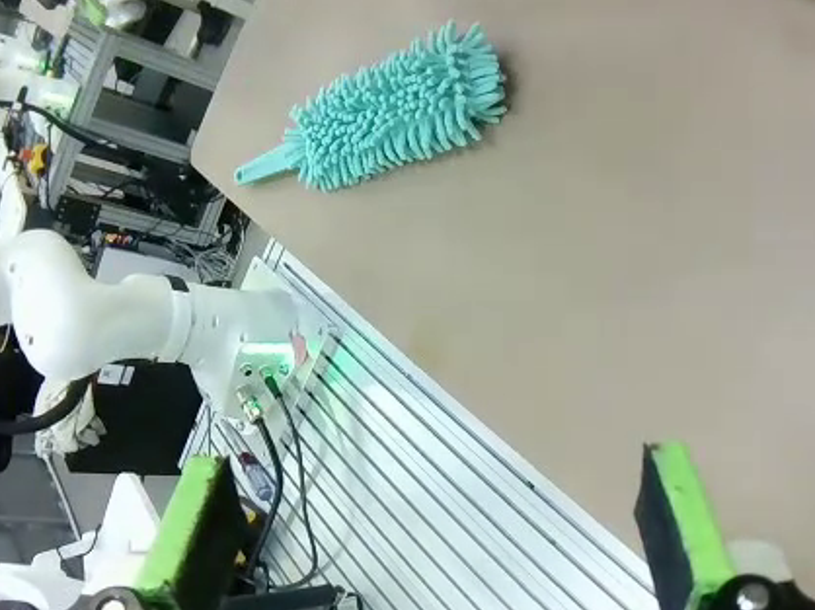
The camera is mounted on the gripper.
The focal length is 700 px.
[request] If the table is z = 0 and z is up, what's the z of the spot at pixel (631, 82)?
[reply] 0.0 cm
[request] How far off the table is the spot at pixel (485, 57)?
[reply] 2.1 cm
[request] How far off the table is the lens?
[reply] 46.1 cm
